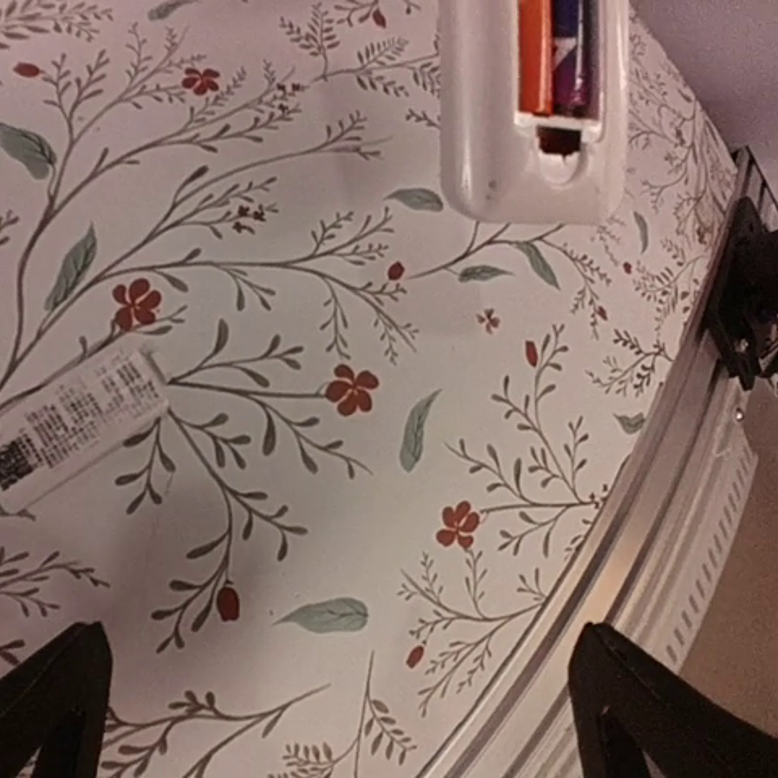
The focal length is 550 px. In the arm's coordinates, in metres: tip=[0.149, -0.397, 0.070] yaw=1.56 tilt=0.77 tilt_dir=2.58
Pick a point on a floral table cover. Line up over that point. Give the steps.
Floral table cover: pixel (312, 535)
Going straight down, the gripper lands at: (237, 602)
Gap right in the picture ≈ 0.024 m
Gap up in the picture ≈ 0.020 m
Picture right, in the arm's axes = (cos(yaw), sin(yaw)) = (cos(1.56), sin(1.56)) = (0.011, 1.000)
Picture up, in the arm's axes = (-sin(yaw), cos(yaw)) = (-1.000, 0.011)
Move = gap right · picture right + gap up · picture up = 0.024 · (0.011, 1.000) + 0.020 · (-1.000, 0.011) = (-0.020, 0.024) m
New position = tip + move = (0.149, -0.397) + (-0.020, 0.024) = (0.129, -0.373) m
Length of the move = √((-0.020)² + 0.024²) = 0.031 m
Already lined up (within 0.02 m)? 0.031 ≥ 0.02, so no
